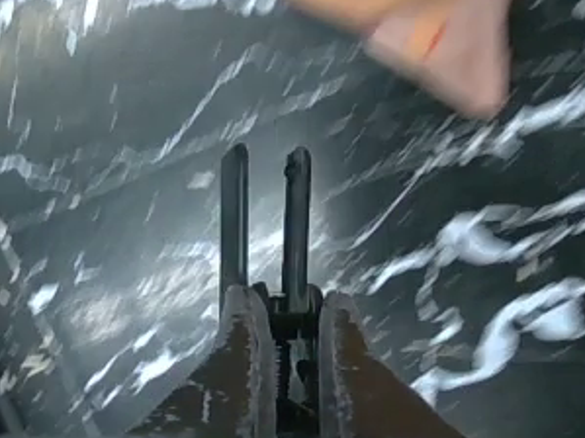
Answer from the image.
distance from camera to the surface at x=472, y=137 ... 30 cm
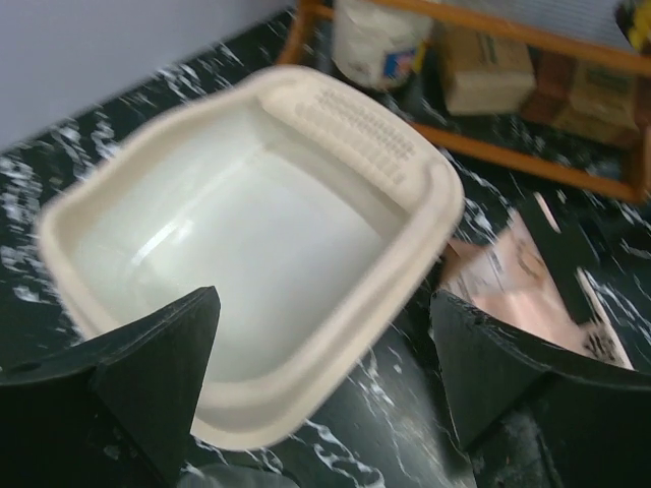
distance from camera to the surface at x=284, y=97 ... 44 cm
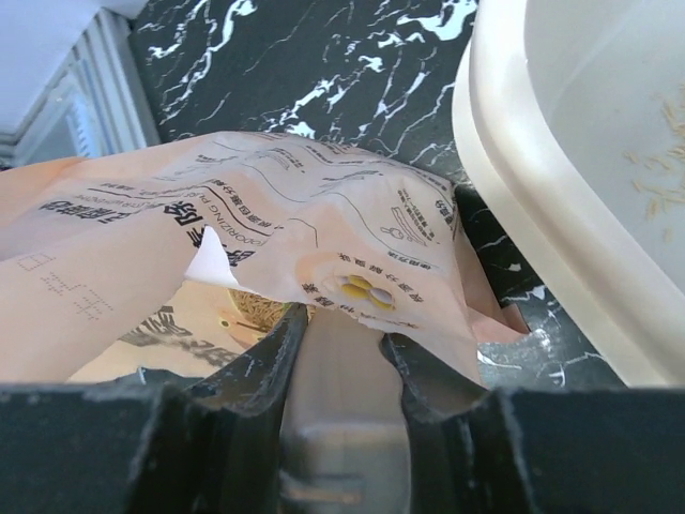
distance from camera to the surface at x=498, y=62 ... 12 cm
